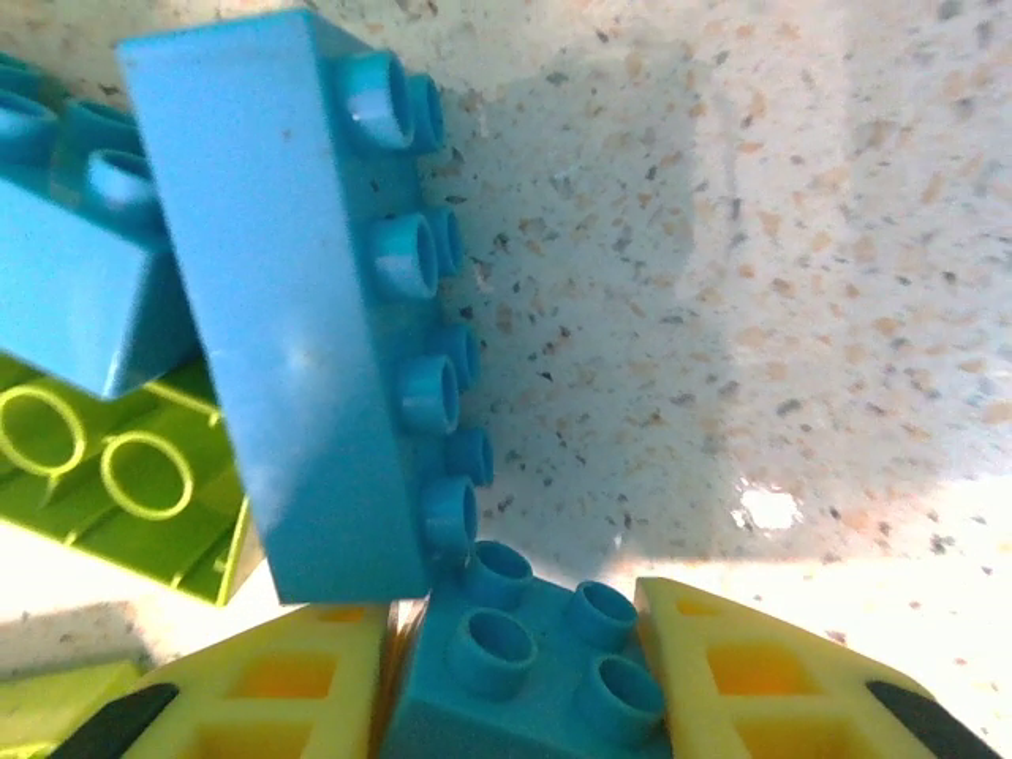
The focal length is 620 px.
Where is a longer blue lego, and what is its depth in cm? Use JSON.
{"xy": [286, 130], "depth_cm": 5.6}
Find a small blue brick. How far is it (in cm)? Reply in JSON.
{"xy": [563, 680], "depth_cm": 6.8}
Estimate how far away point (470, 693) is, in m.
0.062
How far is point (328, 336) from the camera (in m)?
0.063
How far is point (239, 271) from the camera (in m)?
0.061
